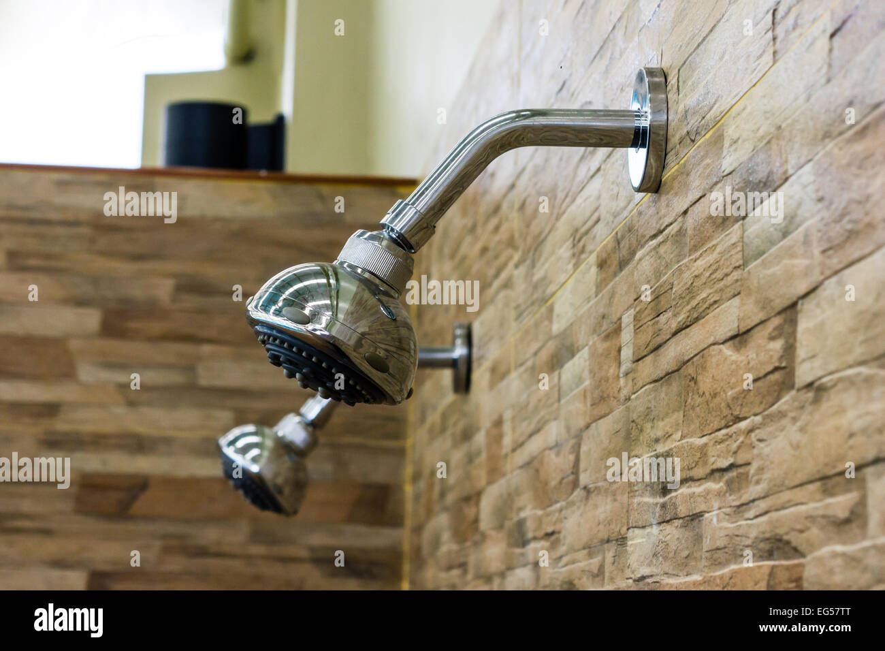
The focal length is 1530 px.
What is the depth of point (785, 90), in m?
0.624
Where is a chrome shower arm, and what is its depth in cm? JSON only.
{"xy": [540, 132], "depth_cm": 73.9}
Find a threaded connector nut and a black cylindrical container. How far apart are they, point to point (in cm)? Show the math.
Threaded connector nut: pixel (379, 258), depth ~ 69.1 cm
Black cylindrical container: pixel (205, 135), depth ~ 216.0 cm
Offset across the image ~ 38.6 cm
Depth offset = 216.0 - 69.1 = 146.9 cm
Straight-line distance = sqrt(offset across the image**2 + depth offset**2) = sqrt(38.6**2 + 146.9**2) = 151.9 cm
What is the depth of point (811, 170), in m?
0.599
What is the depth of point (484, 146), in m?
0.727
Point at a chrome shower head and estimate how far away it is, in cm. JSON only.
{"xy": [377, 265], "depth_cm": 68.9}
